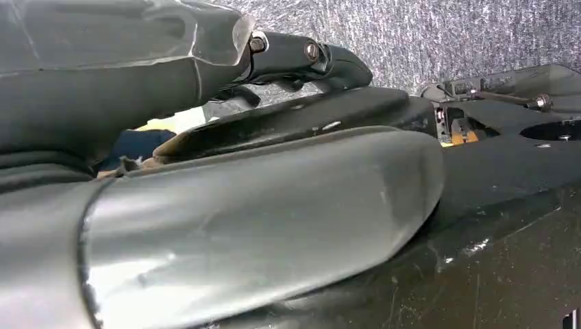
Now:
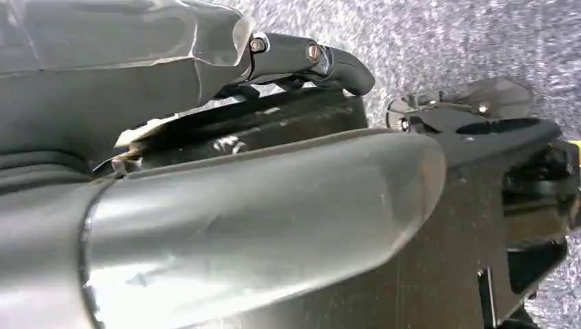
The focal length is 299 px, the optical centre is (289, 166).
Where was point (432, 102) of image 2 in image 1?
[473, 91]
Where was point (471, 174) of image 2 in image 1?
[564, 199]
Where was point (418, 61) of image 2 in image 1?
[458, 45]
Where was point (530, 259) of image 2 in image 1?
out of view
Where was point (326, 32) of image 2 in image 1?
[356, 13]
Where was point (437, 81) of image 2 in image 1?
[479, 67]
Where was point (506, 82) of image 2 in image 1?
[561, 69]
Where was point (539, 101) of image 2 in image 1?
out of view
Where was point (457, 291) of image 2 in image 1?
out of view
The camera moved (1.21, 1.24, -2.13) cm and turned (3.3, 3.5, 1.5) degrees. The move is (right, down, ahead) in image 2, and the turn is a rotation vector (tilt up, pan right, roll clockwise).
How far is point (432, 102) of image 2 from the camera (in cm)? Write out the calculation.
In image 1: (473, 91)
Lens distortion: small
Without the rotation = (473, 91) rotated by (-3.3, -3.5, -1.5) degrees = (445, 107)
Parallax in x = 445 - 432 = 13 px
Pixels from centre = 445 - 289 = 156 px
Depth = (focal length * move right - pixels from centre * move ahead) / parallax = (299 * 1.21 - 156 * (-2.13)) / 13 = (361.79 - (-332.28)) / 13 = 694.07 / 13 = 53.4 cm
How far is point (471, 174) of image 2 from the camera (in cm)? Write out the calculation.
In image 1: (564, 199)
Lens distortion: small
Without the rotation = (564, 199) rotated by (-3.3, -3.5, -1.5) degrees = (535, 208)
Parallax in x = 535 - 471 = 64 px
Pixels from centre = 535 - 289 = 246 px
Depth = (focal length * move right - pixels from centre * move ahead) / parallax = (299 * 1.21 - 246 * (-2.13)) / 64 = (361.79 - (-523.98)) / 64 = 885.77 / 64 = 13.8 cm
